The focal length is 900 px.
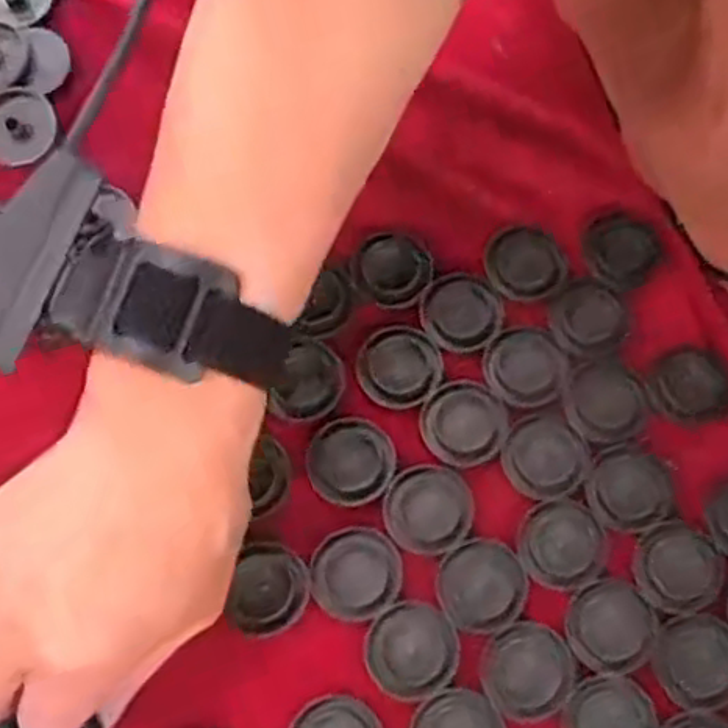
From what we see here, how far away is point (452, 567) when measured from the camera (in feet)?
1.079

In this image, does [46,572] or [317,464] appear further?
[317,464]

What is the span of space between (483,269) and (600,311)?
0.051 metres

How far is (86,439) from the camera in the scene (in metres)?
0.276

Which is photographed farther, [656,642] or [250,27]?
[656,642]

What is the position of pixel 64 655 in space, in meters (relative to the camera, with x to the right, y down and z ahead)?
(-0.082, 0.080, 0.257)

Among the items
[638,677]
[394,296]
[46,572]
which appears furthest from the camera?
[394,296]

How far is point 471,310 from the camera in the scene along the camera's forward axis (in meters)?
0.359

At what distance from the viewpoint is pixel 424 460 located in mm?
342

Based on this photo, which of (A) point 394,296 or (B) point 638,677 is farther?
(A) point 394,296

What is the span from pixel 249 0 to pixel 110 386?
0.123 metres

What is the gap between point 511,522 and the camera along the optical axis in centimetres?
33.2

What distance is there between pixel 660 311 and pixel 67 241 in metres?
0.222

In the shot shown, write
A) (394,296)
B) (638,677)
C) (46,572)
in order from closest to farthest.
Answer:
1. (46,572)
2. (638,677)
3. (394,296)

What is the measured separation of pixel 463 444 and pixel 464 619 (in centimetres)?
6.5

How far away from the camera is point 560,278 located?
361 millimetres

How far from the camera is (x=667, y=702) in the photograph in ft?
1.012

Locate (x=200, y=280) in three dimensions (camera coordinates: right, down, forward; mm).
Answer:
(-46, -24, 264)

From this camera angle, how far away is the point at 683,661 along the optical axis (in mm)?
313

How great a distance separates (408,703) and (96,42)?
309 millimetres

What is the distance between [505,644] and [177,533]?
127 mm

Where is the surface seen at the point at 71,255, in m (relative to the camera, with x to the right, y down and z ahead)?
(-0.087, -0.033, 0.280)

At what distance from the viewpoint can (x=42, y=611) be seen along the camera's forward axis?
0.846 ft
